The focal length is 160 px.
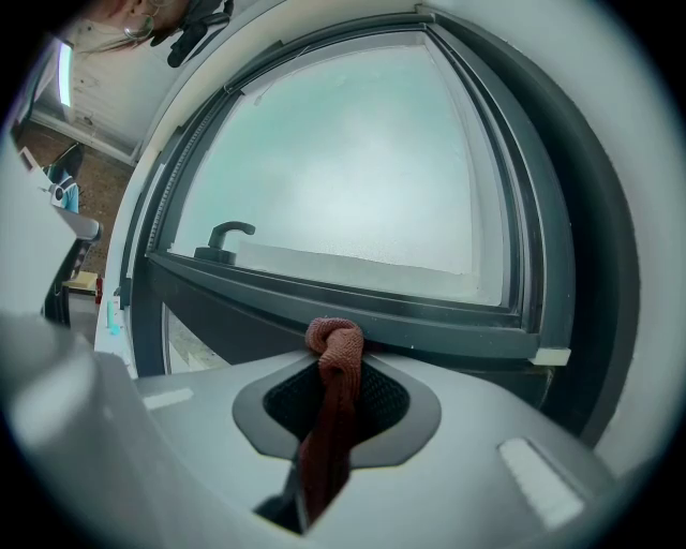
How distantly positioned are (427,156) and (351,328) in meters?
0.236

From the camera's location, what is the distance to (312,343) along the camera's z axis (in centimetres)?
9.0

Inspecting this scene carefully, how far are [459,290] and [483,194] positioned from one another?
0.116 m

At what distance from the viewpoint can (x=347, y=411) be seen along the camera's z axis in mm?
80

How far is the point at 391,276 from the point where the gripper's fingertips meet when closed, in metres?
0.103

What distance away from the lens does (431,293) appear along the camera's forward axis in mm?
157

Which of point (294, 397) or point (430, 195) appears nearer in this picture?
point (294, 397)

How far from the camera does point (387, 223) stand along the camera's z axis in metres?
0.186

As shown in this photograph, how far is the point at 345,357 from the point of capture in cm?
8.1

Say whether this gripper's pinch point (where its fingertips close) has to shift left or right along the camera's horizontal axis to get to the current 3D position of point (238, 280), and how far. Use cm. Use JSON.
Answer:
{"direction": "left", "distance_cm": 10.9}

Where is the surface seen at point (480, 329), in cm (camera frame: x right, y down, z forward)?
(7.5, 3.4, 6.9)

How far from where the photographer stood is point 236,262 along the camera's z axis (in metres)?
0.255

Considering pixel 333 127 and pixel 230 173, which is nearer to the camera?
pixel 333 127

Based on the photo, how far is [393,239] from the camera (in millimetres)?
182

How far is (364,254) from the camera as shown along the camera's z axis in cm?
19.0

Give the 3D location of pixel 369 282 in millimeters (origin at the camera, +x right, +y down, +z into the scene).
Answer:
(30, 17, 183)

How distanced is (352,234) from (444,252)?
11.0cm

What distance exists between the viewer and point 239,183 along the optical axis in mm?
292

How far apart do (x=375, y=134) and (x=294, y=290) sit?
0.257 m

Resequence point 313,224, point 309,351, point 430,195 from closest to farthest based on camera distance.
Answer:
point 309,351 < point 430,195 < point 313,224

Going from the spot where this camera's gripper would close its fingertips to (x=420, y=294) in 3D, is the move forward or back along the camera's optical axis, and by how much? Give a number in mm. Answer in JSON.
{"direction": "forward", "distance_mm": 55}

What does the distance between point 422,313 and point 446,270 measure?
8.8 centimetres

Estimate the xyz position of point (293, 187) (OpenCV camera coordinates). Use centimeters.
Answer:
(-8.1, -13.0, 23.9)

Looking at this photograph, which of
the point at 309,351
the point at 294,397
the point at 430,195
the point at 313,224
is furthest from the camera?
the point at 313,224

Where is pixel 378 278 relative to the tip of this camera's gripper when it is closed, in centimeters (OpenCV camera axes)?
(4.8, -4.1, 7.4)

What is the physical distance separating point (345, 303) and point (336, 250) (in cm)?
9.3
